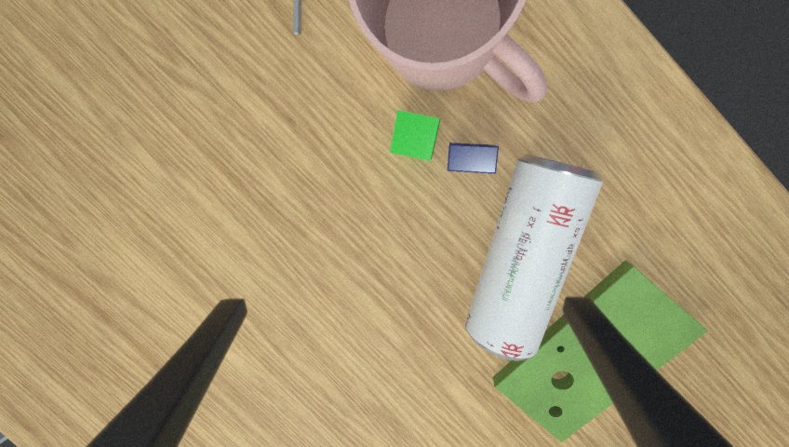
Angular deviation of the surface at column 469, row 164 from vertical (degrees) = 90
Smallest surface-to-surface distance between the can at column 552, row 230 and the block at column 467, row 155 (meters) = 0.011
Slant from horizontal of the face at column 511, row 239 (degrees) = 46
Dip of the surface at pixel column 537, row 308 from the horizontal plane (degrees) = 20
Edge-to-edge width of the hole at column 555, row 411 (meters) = 0.010
